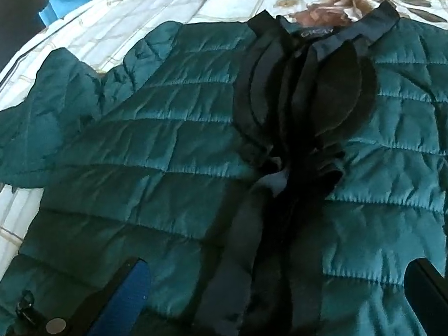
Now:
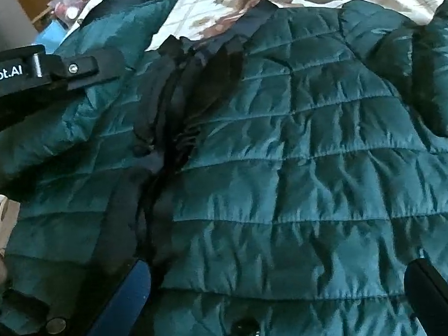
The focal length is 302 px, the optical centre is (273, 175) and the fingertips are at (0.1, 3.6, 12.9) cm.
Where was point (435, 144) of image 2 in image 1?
out of view
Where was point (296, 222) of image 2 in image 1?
out of view
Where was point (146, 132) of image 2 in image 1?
[257, 133]
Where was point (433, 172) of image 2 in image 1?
out of view
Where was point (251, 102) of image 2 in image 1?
[396, 128]
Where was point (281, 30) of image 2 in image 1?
[413, 45]
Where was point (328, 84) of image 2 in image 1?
out of view
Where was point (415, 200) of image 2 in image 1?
out of view
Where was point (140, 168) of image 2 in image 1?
[259, 186]
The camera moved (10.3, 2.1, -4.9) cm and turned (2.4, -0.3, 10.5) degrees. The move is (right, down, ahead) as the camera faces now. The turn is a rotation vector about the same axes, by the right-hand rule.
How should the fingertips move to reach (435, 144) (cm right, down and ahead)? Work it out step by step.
Same point in image 1: out of view, so can't triangulate
Estimated depth ≈ 18.2 cm
Right of the camera ≈ 10.9 cm
Down from the camera ≈ -2.1 cm
Offset = (right, down, depth) - fingertips = (10.9, -2.1, 18.2) - (0.1, 3.6, 12.9) = (10.8, -5.7, 5.3) cm
If I closed now, would that point be between the fingertips? no
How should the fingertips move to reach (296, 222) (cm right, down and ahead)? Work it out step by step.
Same point in image 1: out of view, so can't triangulate
Estimated depth ≈ 17.4 cm
Right of the camera = (x - centre x) * depth / focal length = (296 - 273) * 17.4 / 302 = 1.3 cm
Down from the camera = (y - centre y) * depth / focal length = (222 - 175) * 17.4 / 302 = 2.7 cm
Offset = (right, down, depth) - fingertips = (1.3, 2.7, 17.4) - (0.1, 3.6, 12.9) = (1.2, -0.9, 4.5) cm
If I closed now, would that point be between the fingertips? no
